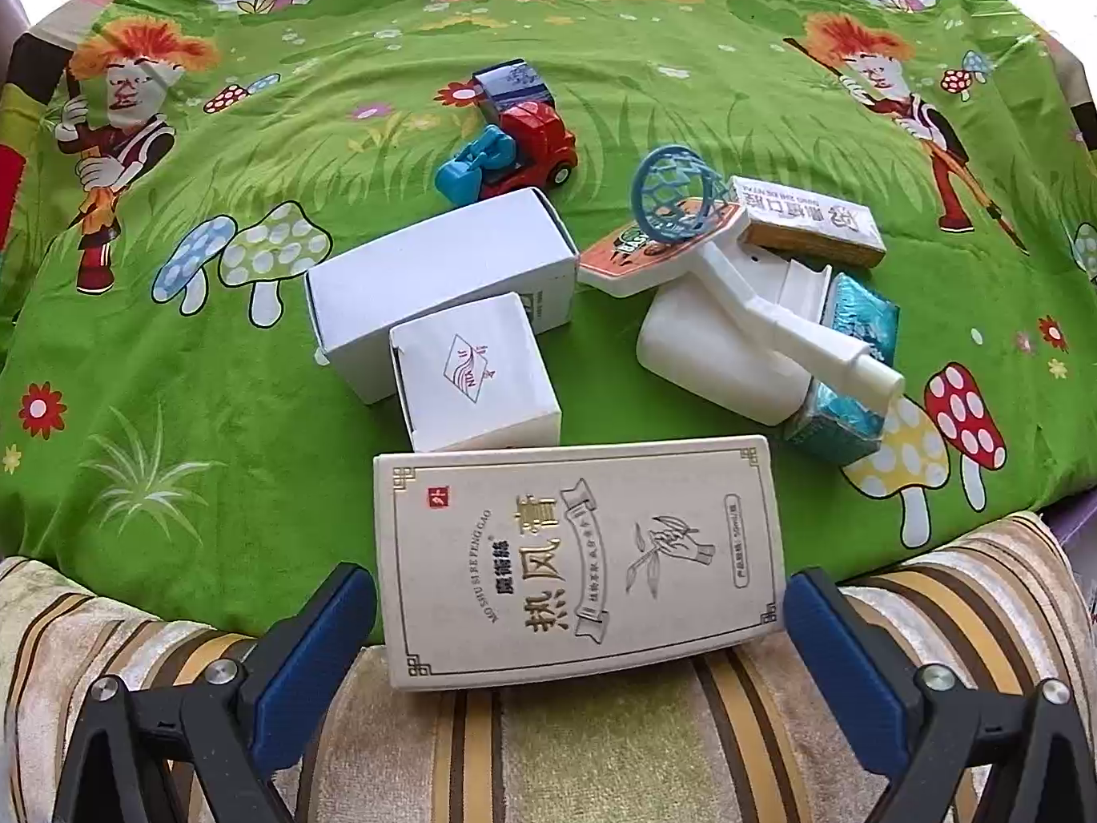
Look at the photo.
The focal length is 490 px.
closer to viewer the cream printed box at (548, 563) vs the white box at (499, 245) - The cream printed box.
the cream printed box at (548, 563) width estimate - 5.2 cm.
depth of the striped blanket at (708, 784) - 8.7 cm.
